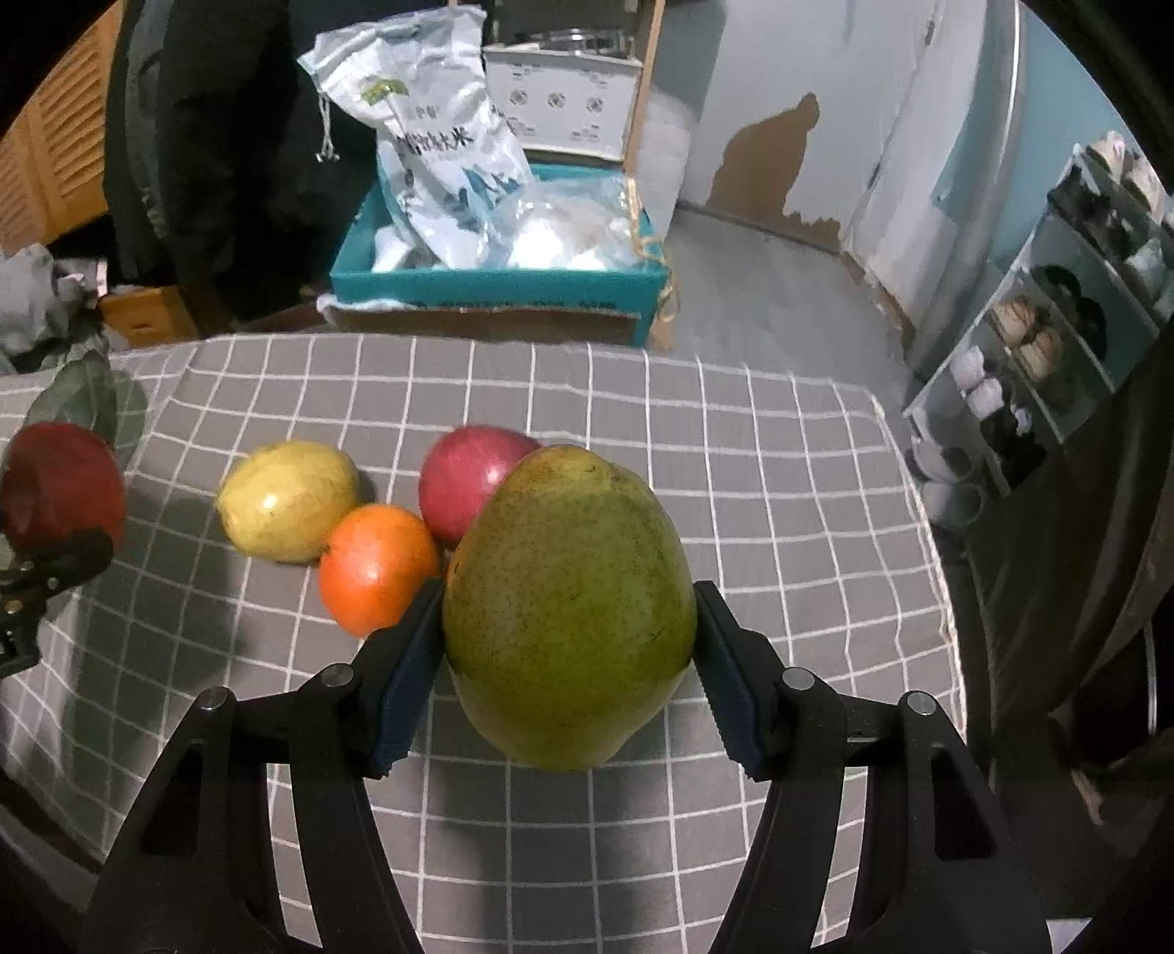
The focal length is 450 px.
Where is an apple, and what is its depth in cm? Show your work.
Pixel: (467, 465)
Opposite edges: (424, 519), (502, 428)
Span in the image = √((502 − 424)² + (519 − 428)²) = 120 px
Actual span ≈ 5.7 cm
Distance = focal length × actual span / span in the image = 450 × 5.7 / 120 = 21.4 cm
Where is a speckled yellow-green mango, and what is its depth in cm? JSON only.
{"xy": [569, 594], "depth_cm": 8.3}
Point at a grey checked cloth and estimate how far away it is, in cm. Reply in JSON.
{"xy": [780, 478], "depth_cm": 29.0}
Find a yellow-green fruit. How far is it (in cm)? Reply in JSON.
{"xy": [279, 505], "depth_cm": 18.2}
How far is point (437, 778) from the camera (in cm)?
17.8
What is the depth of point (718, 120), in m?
1.057
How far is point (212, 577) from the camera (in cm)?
20.5
